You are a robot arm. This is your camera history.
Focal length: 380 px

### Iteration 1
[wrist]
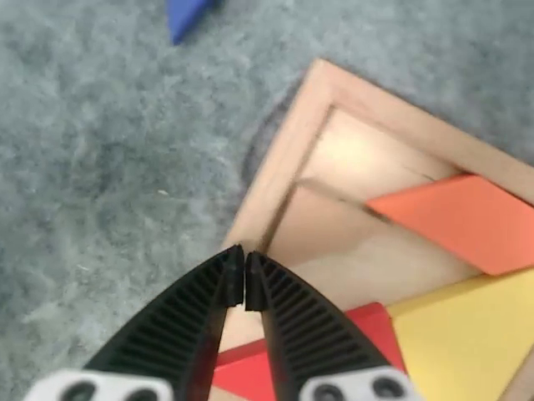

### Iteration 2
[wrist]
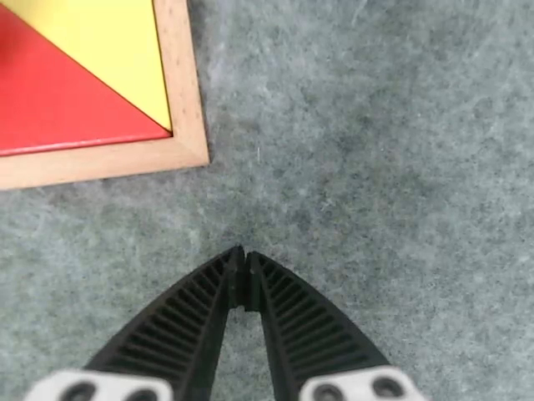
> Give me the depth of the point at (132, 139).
11.7 centimetres
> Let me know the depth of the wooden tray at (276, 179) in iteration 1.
12.4 centimetres
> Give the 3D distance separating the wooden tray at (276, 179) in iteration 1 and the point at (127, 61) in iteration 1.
5.8 centimetres
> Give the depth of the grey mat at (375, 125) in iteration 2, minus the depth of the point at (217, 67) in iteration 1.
2.0 centimetres
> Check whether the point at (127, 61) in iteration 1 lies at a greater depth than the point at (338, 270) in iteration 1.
No
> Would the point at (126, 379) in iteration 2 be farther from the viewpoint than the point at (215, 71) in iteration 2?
No
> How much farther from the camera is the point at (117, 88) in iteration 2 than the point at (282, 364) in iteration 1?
3.2 centimetres
